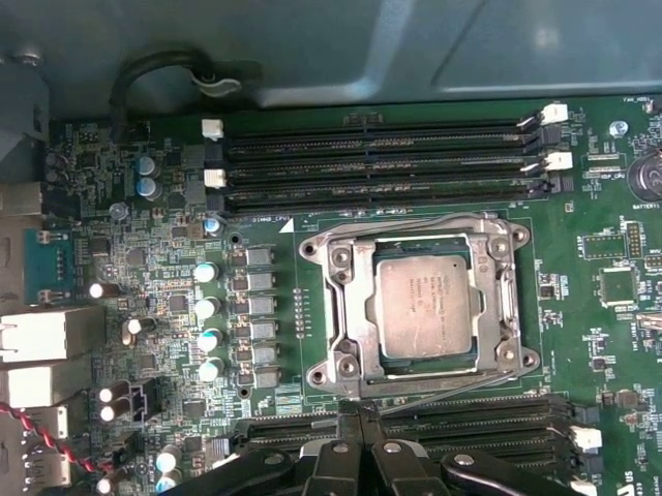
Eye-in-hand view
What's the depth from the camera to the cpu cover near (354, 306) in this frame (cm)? Close to 17.3 centimetres.
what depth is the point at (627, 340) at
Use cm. Roughly 18.4 centimetres.
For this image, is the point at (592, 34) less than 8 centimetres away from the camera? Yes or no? No
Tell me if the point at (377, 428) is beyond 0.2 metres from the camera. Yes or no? No
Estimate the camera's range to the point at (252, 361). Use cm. Around 17.2 centimetres.
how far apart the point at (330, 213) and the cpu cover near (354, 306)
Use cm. Somewhere around 4.2 centimetres.
